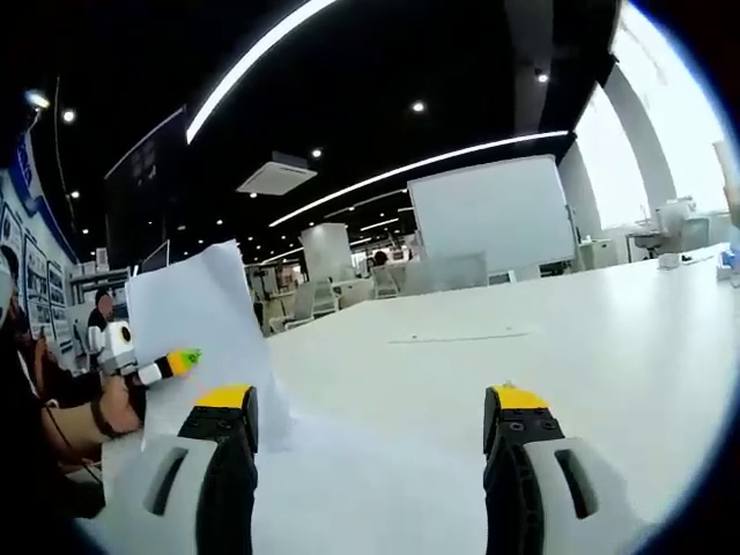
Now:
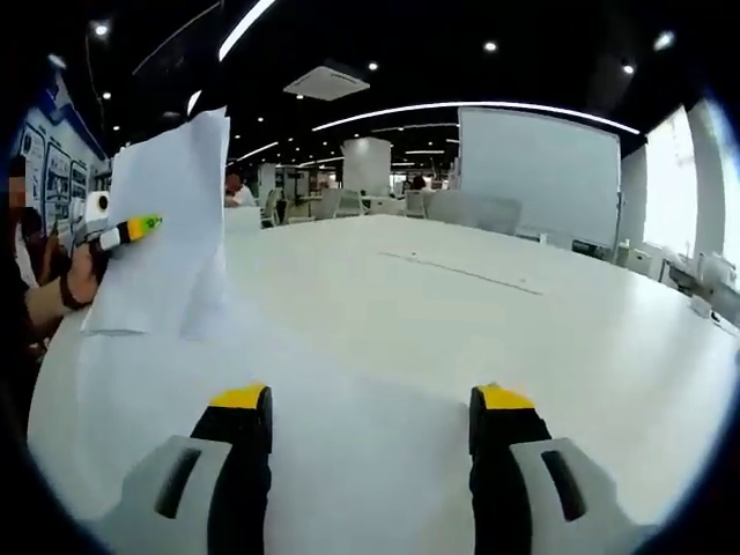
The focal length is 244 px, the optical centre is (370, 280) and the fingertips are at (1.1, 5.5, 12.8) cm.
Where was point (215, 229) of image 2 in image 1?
[259, 355]
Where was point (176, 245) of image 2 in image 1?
[223, 372]
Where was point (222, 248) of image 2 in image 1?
[272, 371]
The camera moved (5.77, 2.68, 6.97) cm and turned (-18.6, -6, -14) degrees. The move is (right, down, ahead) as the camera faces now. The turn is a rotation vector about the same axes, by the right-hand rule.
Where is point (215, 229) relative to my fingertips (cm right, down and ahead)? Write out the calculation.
Match in image 1: (259, 355)
Lens distortion: too large to triangulate
Estimated depth ≈ 23.4 cm
Right of the camera ≈ -17.7 cm
Down from the camera ≈ -5.9 cm
From the fingertips = (right, down, depth) − fingertips = (-17.7, -5.9, 23.4) − (1.1, 5.5, 12.8) = (-18.8, -11.4, 10.6) cm
Between the fingers? no
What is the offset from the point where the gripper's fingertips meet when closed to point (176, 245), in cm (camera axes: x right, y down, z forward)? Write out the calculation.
Match in image 1: (223, 372)
Lens distortion: too large to triangulate
Estimated depth ≈ 21.4 cm
Right of the camera ≈ -22.5 cm
Down from the camera ≈ -4.1 cm
From the fingertips = (right, down, depth) − fingertips = (-22.5, -4.1, 21.4) − (1.1, 5.5, 12.8) = (-23.6, -9.6, 8.6) cm
Between the fingers? no
